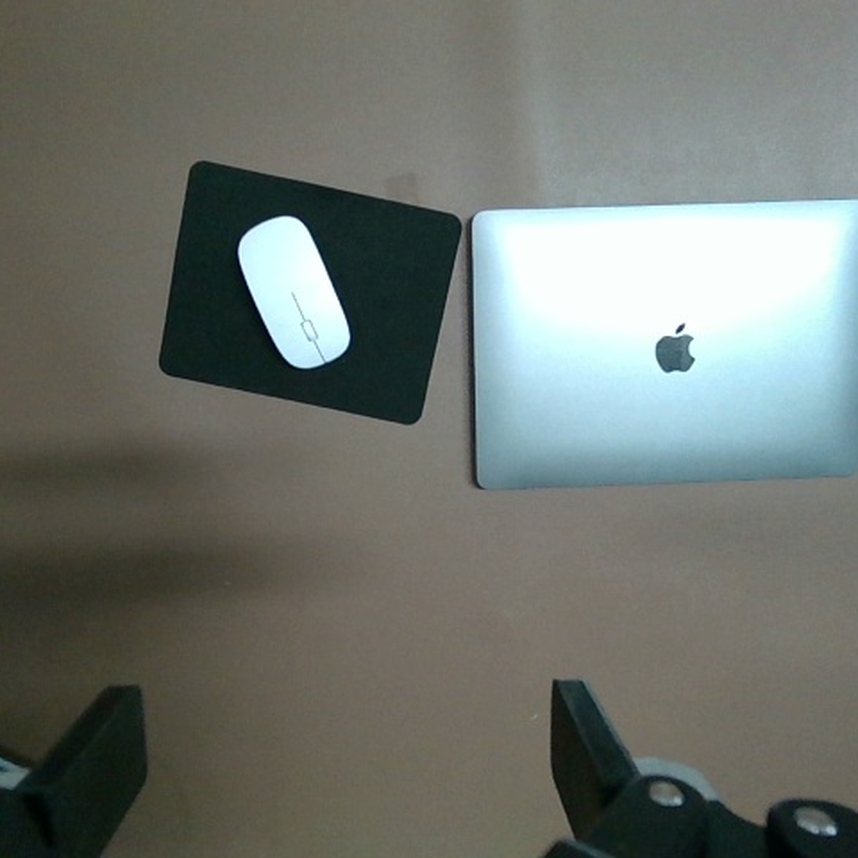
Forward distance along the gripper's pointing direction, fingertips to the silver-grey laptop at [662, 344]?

roughly 372 millimetres

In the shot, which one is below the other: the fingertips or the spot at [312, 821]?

the spot at [312, 821]

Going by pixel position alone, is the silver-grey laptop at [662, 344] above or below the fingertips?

above

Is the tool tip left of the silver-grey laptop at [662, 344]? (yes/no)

yes

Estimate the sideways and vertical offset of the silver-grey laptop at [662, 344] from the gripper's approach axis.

213 millimetres right, then 101 millimetres up

